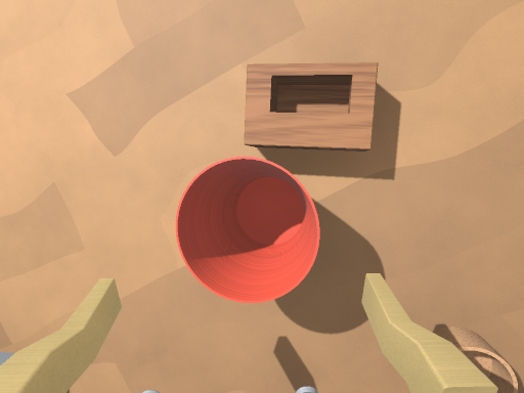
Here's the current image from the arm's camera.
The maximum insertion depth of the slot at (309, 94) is 2 centimetres.
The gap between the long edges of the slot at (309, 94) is 2 centimetres.
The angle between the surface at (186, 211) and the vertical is 8 deg.
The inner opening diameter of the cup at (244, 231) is 7 centimetres.
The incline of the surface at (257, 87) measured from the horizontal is 0 deg.
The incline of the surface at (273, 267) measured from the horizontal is 80 deg.
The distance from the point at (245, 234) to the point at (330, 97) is 10 centimetres.
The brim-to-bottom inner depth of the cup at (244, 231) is 6 centimetres.
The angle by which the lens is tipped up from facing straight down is 13 deg.
